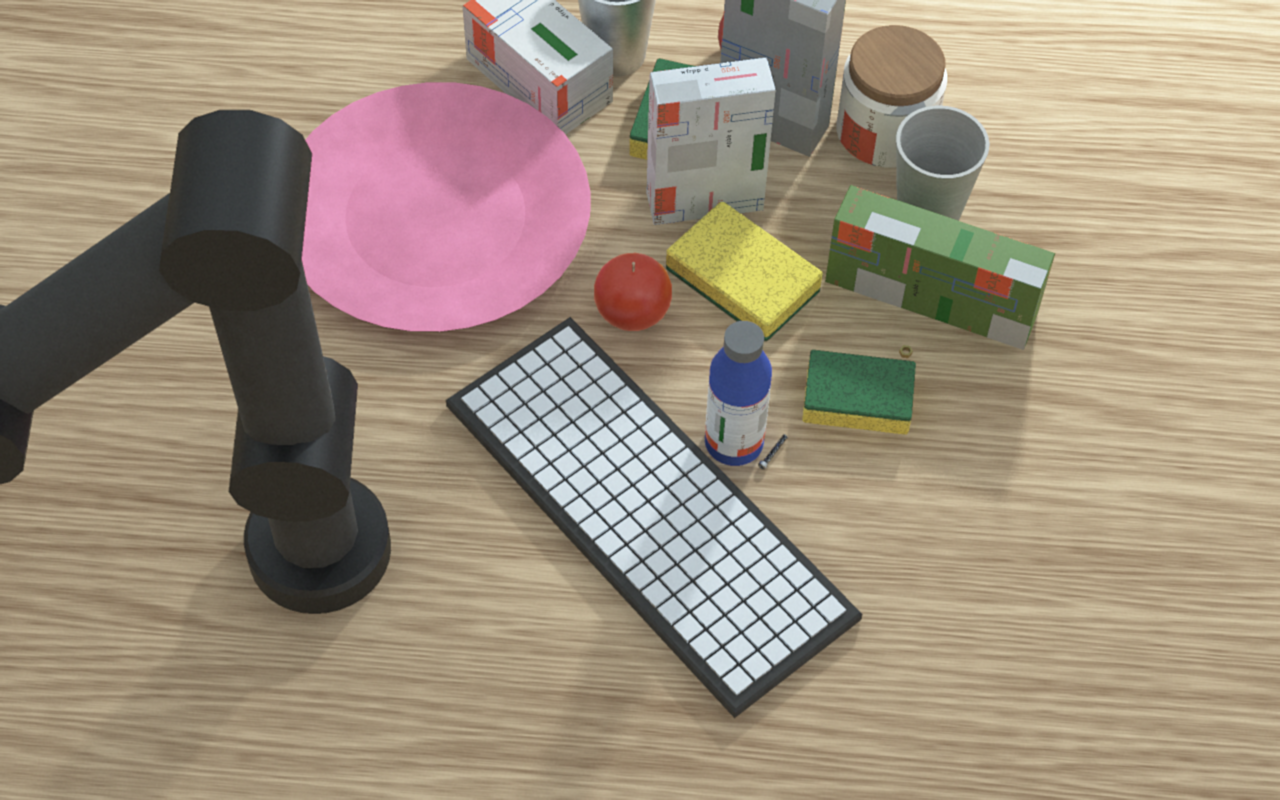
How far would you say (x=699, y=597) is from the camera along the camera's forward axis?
1.695 metres

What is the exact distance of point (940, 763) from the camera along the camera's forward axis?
5.390 feet

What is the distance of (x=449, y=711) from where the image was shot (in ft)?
5.446

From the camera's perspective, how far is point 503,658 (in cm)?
168.4

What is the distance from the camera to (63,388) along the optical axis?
55.20 inches

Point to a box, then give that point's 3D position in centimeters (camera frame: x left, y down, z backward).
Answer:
[708,139], at (-5.6, -21.5, -182.1)

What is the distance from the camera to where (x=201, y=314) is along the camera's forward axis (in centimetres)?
185.1

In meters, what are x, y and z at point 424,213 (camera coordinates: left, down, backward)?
(0.186, -0.161, -1.906)

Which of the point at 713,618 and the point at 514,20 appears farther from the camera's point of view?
the point at 514,20

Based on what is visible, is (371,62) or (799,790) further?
(371,62)

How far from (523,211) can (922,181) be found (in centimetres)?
34.4

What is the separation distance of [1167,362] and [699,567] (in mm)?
444

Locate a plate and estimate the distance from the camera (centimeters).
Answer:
(440, 206), 191.0 centimeters

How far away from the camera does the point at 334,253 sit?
1875 mm

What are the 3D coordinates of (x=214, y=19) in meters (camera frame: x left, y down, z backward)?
(0.390, -0.349, -2.027)

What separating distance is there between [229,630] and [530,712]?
0.793ft

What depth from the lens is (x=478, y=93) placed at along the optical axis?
6.426 feet

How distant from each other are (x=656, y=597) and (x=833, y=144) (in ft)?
1.599

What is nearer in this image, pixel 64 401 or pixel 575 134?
pixel 64 401
